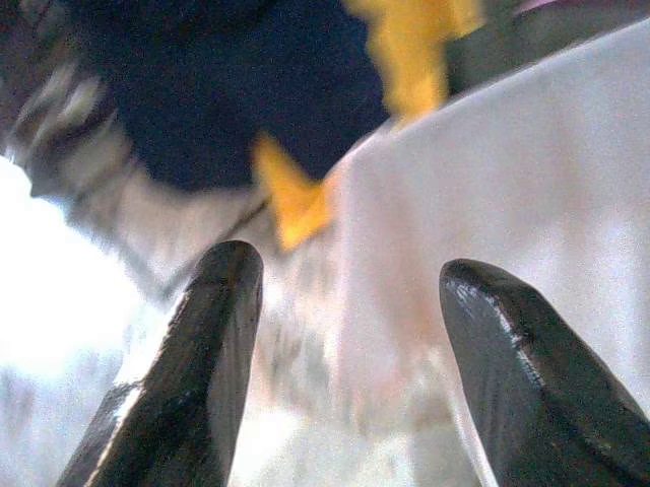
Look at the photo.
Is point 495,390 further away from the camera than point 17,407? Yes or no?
no
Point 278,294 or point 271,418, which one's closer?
point 271,418
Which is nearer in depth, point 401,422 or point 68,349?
point 401,422
